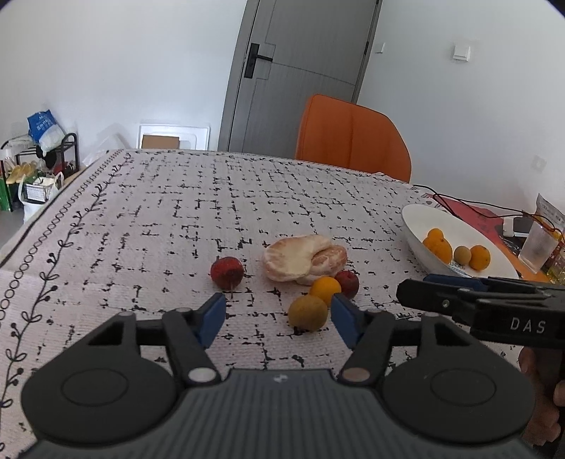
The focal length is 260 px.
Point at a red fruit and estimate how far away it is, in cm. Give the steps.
Location: (226, 271)
Edge pixels: (216, 260), (239, 283)
Apparent size = sqrt((239 - 216)^2 + (283 - 260)^2) = 33 px
Real size ≈ 2.5 cm
Distance = focal length * real size / apparent size = 260 * 2.5 / 33 = 19.7 cm
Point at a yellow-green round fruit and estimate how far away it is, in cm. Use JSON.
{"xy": [307, 311], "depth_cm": 17.5}
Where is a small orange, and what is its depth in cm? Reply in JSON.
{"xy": [479, 262], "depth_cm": 29.3}
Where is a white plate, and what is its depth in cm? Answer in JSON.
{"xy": [418, 217], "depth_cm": 34.9}
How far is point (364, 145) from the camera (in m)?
0.848
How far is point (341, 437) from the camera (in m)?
0.039
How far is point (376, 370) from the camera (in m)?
0.060
